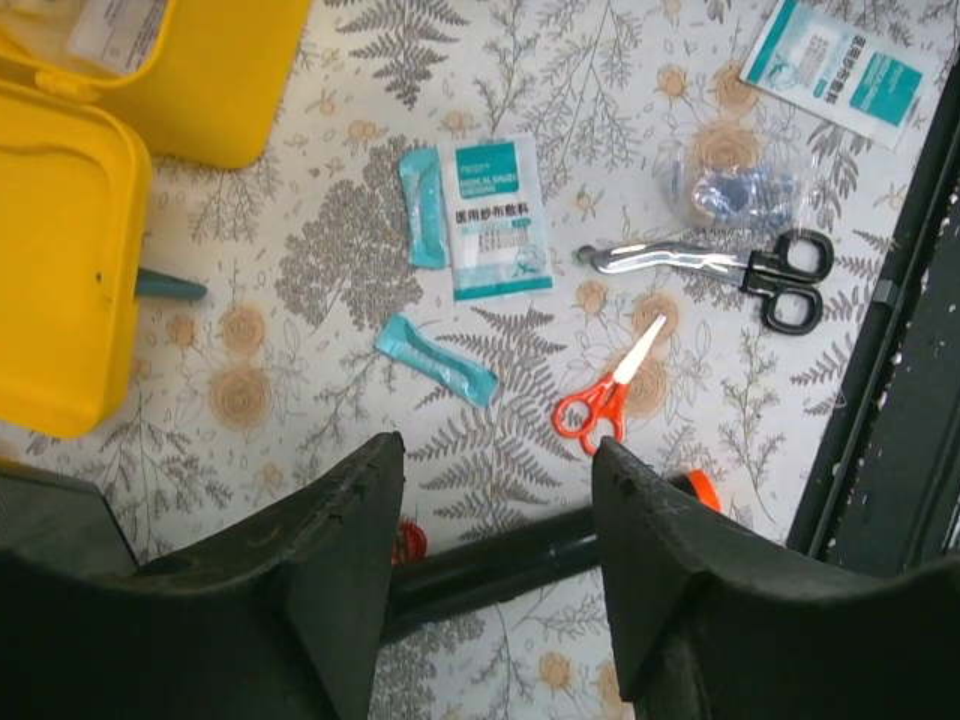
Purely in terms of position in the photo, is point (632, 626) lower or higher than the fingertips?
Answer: Point (632, 626) is lower in the photo.
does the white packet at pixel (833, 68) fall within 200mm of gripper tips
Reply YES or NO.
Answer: NO
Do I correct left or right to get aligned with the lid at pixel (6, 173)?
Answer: To bring the tool in line with the lid at pixel (6, 173), nudge it left.
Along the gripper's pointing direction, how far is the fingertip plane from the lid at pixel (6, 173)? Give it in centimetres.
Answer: Ignoring sideways offset, the lid at pixel (6, 173) is ahead of the fingertips along the gripper's axis by 18.9cm.
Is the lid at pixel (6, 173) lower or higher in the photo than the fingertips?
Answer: In the photo, the lid at pixel (6, 173) appears higher than the fingertips.
